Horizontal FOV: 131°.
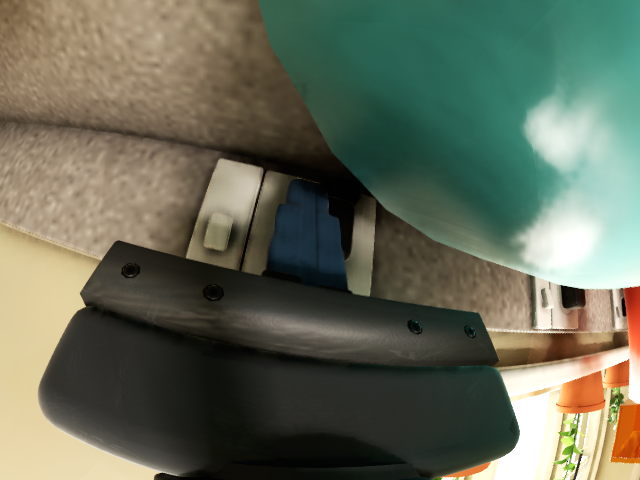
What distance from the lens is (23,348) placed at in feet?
0.375

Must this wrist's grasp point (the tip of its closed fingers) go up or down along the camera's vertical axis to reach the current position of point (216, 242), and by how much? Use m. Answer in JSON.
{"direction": "down", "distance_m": 0.025}

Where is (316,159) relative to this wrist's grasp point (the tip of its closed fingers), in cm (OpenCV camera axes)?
(0.6, -3.4, 4.3)

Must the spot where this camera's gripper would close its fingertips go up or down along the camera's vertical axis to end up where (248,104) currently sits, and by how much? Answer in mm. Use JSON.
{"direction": "up", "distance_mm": 57}

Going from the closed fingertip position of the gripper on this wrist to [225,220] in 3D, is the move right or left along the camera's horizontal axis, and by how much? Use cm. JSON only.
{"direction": "left", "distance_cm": 4.8}

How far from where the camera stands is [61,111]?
0.475 ft

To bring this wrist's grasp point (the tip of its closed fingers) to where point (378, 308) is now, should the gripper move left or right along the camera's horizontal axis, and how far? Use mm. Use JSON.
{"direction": "right", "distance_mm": 23}

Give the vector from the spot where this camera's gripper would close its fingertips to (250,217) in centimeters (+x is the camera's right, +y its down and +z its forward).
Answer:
(-3.6, 0.9, 2.5)

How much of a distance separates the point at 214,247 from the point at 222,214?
0.020 meters

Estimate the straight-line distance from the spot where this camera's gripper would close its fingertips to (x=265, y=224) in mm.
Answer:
38

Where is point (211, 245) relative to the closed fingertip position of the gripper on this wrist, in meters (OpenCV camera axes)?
(-0.055, 0.027, 0.005)

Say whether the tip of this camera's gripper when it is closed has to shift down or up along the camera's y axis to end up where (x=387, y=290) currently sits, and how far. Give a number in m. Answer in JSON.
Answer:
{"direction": "down", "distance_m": 0.059}

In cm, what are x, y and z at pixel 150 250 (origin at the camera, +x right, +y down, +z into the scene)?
(-4.2, 0.3, 6.0)

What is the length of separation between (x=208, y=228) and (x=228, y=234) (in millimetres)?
13

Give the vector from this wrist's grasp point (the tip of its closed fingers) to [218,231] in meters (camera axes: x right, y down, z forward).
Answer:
(-0.051, 0.018, 0.007)

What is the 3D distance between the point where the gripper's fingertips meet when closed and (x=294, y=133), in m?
0.050

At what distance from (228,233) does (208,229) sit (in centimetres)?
1.2

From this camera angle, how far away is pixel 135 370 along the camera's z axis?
0.038 m

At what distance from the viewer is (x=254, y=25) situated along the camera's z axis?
100mm

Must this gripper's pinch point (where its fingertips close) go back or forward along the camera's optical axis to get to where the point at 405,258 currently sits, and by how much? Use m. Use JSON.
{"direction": "forward", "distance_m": 0.055}
